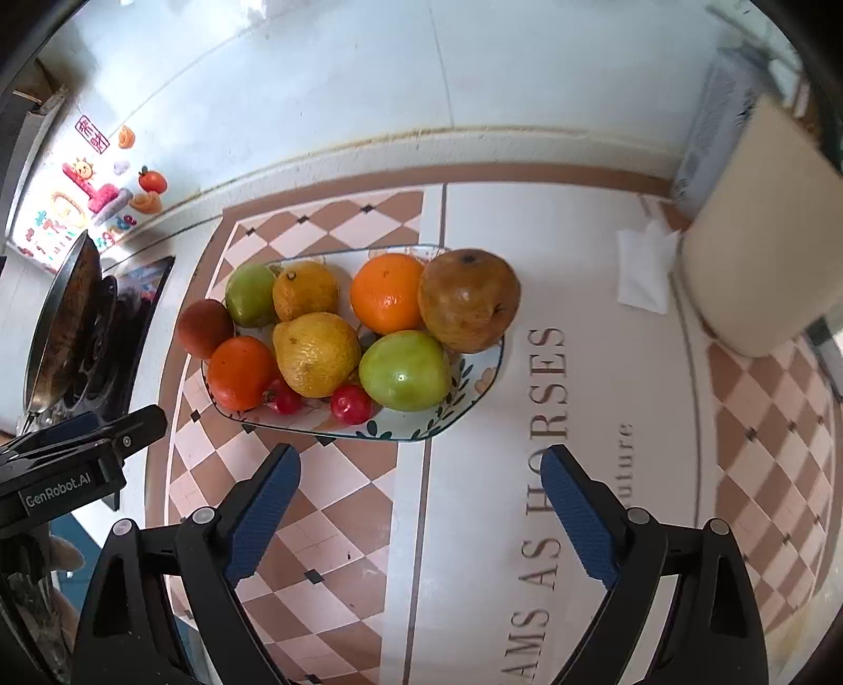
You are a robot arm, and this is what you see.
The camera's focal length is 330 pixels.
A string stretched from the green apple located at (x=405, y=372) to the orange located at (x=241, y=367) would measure 0.132 metres.
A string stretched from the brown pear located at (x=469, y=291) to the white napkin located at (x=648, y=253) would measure 0.192 metres.
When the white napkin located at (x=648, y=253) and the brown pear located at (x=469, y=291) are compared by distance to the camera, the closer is the brown pear.
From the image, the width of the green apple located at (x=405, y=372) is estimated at 0.058 metres.
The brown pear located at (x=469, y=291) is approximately 0.060 metres in width.
